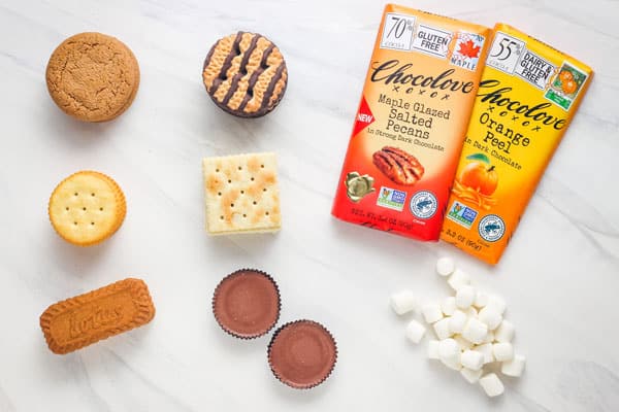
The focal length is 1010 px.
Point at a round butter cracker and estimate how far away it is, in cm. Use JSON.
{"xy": [87, 208], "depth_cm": 63.4}
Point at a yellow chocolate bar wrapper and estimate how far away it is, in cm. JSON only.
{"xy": [511, 139], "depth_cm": 63.0}
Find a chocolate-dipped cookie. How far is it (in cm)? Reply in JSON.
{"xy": [245, 74], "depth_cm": 63.4}
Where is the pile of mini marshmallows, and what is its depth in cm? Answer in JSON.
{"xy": [464, 330], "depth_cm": 64.4}
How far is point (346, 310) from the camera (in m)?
0.66
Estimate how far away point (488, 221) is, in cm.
63.8
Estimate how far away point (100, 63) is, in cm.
63.5
